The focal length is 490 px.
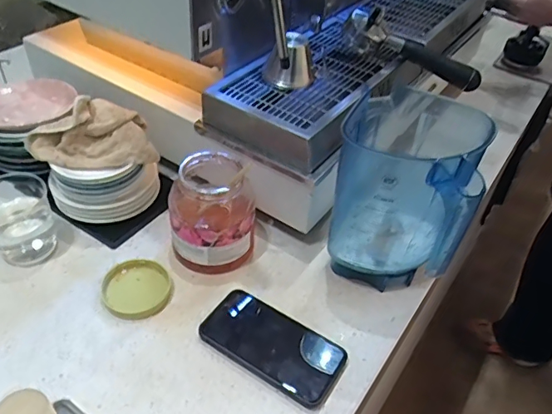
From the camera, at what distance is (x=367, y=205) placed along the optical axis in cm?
53.1

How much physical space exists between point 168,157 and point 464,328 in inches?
42.44

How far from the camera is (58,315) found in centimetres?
57.3

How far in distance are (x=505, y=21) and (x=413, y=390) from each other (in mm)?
944

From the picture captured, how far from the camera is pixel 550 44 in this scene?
1.004 m

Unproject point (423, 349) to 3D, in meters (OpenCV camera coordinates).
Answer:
(0.403, 0.389, 1.342)

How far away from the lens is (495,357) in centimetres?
141.9

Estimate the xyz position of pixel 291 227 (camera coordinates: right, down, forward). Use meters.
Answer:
(0.021, 0.027, 0.661)

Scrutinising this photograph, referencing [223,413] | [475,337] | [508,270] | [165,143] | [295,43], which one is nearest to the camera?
[223,413]

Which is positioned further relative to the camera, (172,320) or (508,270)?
(508,270)

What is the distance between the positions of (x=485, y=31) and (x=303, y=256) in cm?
75.3

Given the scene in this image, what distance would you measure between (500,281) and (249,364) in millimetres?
1453

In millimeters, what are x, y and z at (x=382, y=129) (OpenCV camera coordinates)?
(135, -98, 623)

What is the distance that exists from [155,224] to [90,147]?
137mm

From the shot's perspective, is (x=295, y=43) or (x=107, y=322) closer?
(x=107, y=322)

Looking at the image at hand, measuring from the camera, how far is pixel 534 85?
3.270 ft

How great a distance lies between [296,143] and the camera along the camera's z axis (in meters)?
0.587

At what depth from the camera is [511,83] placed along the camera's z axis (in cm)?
100.7

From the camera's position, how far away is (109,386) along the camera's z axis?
0.512m

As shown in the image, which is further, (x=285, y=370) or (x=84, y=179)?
(x=84, y=179)

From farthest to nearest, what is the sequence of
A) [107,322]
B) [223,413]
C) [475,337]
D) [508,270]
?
[508,270], [475,337], [107,322], [223,413]

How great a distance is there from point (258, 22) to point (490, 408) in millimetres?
1166

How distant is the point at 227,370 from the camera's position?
1.754 ft
